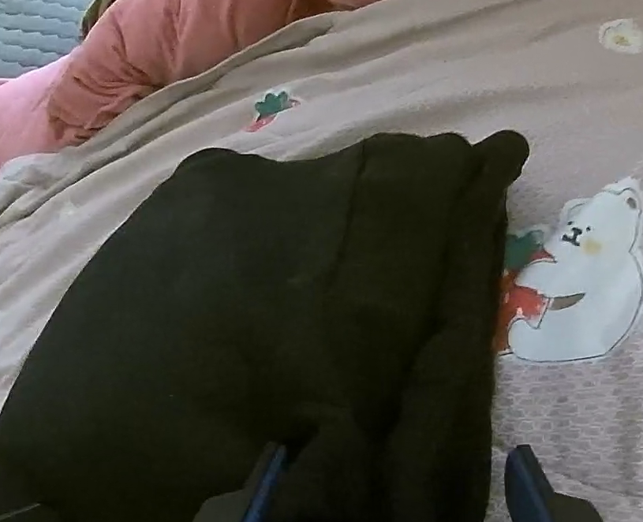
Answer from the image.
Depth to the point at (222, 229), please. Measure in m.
0.193 m
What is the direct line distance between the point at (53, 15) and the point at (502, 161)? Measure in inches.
49.1 in
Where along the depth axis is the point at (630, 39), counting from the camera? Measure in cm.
25.6 cm
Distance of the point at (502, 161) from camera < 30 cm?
yes
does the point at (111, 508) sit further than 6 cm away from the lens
yes
